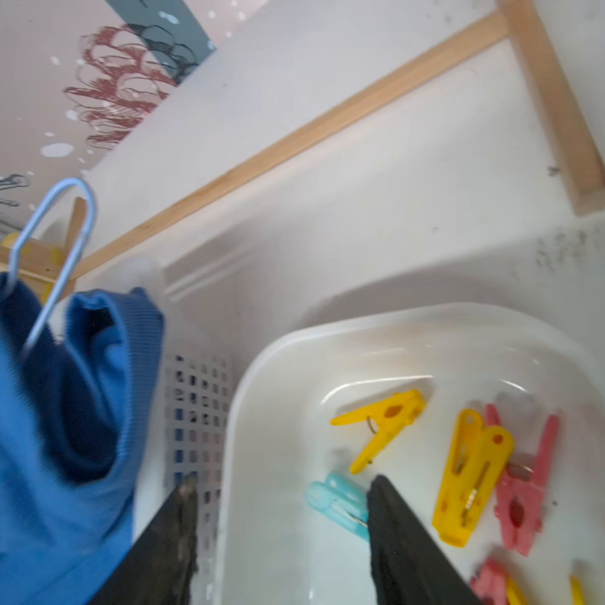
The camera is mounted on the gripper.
### Which one, the teal clothespin seen at (337, 496) or the yellow clothespin seen at (481, 448), is not the leftmost of the two?
the yellow clothespin

### A list of the two items meant to run from right to left was accidentally written left to right. Which item heads that mistaken list, the yellow clothespin seen at (481, 448) or the teal clothespin seen at (337, 496)?
the teal clothespin

### From the middle of the image, which direction, left or right, should a sideways sweep go so that it meets the white perforated plastic basket seen at (192, 394) on its way to the border?
left

